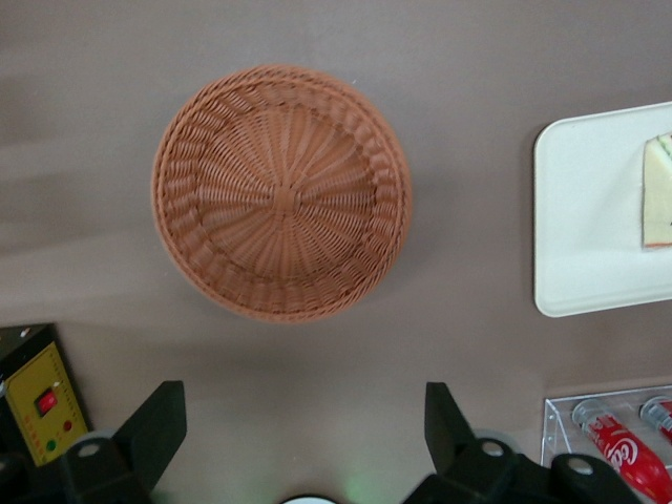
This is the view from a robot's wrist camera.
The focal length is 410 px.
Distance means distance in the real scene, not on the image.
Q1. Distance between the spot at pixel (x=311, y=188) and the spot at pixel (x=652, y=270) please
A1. 48.2 cm

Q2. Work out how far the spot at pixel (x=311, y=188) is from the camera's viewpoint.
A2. 49.6 cm

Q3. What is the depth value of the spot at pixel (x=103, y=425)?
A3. 61.8 cm

